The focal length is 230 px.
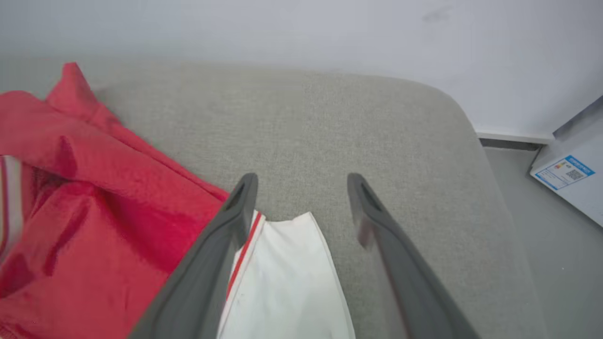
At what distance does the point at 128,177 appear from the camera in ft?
0.632

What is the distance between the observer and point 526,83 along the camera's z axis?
0.513 m

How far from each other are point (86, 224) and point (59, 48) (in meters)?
0.652

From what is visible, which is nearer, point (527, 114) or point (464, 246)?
point (464, 246)

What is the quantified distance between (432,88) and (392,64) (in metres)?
0.171

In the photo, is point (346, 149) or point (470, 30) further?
point (470, 30)

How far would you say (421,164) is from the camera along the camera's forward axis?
0.266 metres

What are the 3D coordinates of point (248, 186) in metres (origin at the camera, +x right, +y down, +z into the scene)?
(-0.022, 0.008, 0.098)

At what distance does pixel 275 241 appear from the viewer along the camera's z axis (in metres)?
0.203

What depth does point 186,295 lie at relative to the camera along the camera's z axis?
0.189ft

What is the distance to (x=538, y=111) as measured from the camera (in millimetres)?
576

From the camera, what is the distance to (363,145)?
27.6 centimetres

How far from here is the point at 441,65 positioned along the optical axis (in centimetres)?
50.2

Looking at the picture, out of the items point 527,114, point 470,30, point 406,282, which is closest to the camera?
point 406,282

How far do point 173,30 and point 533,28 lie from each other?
2.398 ft

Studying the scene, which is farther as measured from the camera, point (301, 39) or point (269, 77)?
point (301, 39)

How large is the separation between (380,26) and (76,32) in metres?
0.679

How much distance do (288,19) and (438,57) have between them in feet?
1.079

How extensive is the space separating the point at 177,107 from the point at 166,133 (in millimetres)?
45

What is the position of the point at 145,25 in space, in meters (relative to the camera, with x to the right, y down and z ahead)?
(-0.332, -0.305, 0.481)

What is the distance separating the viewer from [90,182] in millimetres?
191

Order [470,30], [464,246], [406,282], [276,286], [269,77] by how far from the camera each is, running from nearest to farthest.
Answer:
[406,282] < [276,286] < [464,246] < [269,77] < [470,30]

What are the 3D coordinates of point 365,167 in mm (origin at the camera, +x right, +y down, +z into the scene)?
(74, 1, 257)
